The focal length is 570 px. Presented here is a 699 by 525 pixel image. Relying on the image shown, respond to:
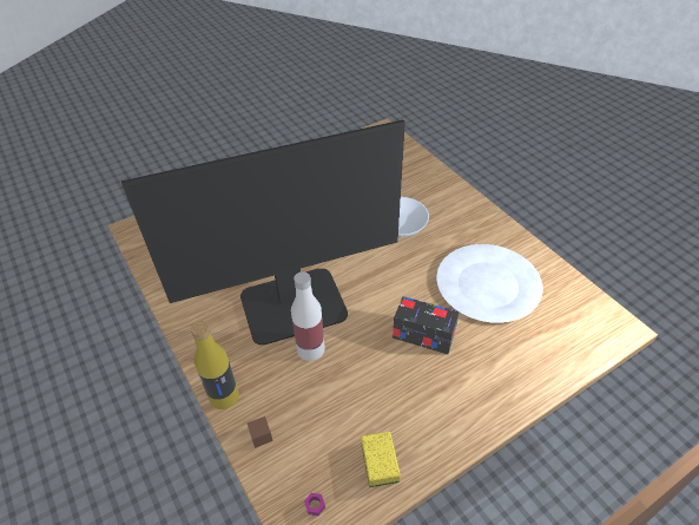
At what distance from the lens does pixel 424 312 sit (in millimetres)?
1186

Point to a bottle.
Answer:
(213, 368)

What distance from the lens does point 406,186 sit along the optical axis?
5.203 feet

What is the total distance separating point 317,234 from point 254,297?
255 mm

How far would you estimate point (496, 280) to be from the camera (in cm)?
133.8

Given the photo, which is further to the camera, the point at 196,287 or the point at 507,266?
the point at 507,266

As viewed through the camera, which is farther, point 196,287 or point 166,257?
point 196,287

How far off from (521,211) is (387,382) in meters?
1.932

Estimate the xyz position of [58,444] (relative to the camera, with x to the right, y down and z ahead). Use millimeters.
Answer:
(-1052, 656, 2043)

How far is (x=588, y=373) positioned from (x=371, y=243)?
527mm

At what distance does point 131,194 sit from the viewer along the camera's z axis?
0.949 m

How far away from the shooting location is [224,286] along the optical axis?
117.5cm

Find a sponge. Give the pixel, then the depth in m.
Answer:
(380, 459), 1.014 m

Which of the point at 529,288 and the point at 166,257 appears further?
the point at 529,288

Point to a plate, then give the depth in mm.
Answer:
[489,283], 1331 mm

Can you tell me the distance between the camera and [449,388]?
1146 mm

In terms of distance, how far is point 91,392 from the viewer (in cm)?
218.7

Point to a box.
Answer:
(424,325)

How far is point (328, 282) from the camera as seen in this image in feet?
4.380

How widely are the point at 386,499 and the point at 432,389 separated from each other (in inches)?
9.53

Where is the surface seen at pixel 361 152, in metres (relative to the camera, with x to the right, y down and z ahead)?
(0.022, -0.204, 1.053)
